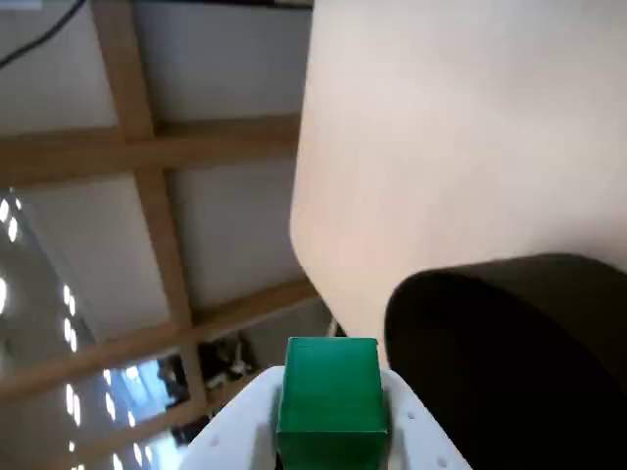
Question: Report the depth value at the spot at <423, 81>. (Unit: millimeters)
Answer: Looking through the camera, the spot at <423, 81> is about 247 mm away.

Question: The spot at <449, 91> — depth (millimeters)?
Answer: The estimated depth of the spot at <449, 91> from the camera is 232 mm.

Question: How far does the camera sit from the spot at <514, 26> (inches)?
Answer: The distance from the camera to the spot at <514, 26> is 7.4 in.

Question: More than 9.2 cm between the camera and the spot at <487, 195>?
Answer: yes

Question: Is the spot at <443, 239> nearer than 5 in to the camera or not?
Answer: no

